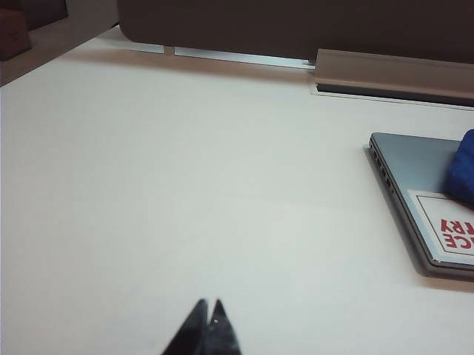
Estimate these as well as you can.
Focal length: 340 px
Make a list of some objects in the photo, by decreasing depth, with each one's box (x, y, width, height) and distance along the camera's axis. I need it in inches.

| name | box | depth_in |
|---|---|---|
| brown box | [0, 9, 30, 52] | 73.0 |
| black panel | [118, 0, 356, 63] | 25.8 |
| gray laptop | [369, 133, 105, 147] | 14.9 |

